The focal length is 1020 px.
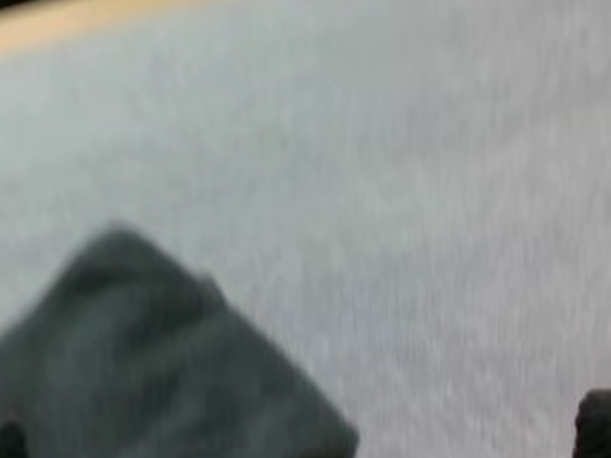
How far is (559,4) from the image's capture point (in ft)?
2.099

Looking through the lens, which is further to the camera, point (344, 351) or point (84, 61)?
point (84, 61)

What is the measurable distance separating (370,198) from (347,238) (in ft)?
0.105

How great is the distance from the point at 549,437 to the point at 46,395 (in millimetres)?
199

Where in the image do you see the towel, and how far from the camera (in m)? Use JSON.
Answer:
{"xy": [134, 423], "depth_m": 0.372}

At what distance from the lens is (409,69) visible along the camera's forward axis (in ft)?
2.003

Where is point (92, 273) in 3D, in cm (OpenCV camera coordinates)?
(-8.9, 1.9, 42.4)

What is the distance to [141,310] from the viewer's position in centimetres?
40.9

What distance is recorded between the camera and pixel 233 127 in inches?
23.25

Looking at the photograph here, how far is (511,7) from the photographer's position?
64.4 centimetres

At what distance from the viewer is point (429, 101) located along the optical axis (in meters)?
0.585

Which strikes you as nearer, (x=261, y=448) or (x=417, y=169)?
(x=261, y=448)

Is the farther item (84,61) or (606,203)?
(84,61)

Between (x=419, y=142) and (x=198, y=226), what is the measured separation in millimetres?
130

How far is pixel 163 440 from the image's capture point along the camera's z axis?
1.176 feet

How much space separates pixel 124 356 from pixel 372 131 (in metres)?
0.232

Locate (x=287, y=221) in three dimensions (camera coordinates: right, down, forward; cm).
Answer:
(-0.9, -0.4, 52.6)

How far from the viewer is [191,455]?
1.147 ft
